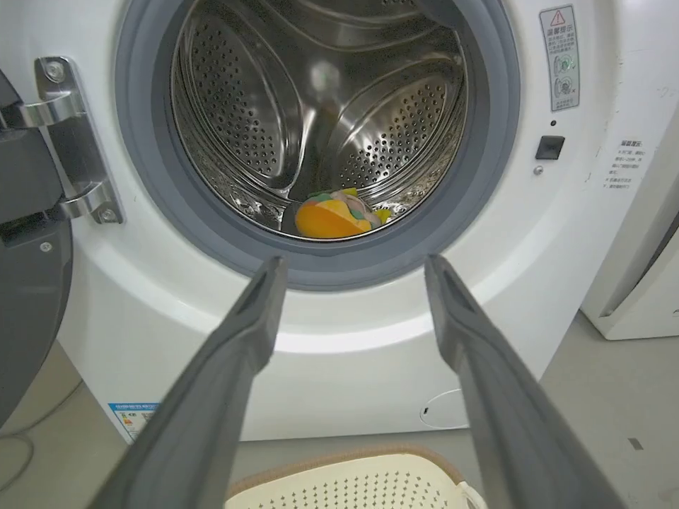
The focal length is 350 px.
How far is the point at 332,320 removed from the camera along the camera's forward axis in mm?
427

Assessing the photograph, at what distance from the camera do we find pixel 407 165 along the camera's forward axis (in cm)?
67.0

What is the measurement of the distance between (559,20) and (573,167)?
13.2cm

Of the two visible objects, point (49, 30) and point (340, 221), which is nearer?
point (49, 30)

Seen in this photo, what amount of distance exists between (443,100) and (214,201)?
1.454 ft

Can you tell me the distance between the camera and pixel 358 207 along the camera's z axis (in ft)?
1.916

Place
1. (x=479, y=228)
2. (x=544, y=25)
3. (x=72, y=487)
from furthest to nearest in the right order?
(x=72, y=487) → (x=479, y=228) → (x=544, y=25)

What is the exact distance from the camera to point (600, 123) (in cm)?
28.3

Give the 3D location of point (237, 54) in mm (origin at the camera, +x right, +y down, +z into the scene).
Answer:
(-165, -322, 558)

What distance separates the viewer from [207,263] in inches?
14.84

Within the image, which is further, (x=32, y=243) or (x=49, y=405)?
(x=49, y=405)

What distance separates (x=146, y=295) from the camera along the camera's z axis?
1.242 feet

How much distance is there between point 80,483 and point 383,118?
77.4 centimetres

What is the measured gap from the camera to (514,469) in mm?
52

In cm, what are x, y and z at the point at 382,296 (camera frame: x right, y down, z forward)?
(5.0, 5.0, 40.9)

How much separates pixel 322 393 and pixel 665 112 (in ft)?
1.591

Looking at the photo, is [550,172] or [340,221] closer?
[550,172]

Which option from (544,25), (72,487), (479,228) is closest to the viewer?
(544,25)

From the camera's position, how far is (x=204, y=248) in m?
0.362

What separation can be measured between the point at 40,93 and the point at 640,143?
50.5 centimetres

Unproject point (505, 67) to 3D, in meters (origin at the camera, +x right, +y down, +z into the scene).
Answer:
(0.135, -0.153, 0.269)

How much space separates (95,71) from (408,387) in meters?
0.480

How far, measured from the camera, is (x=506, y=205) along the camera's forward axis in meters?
0.344
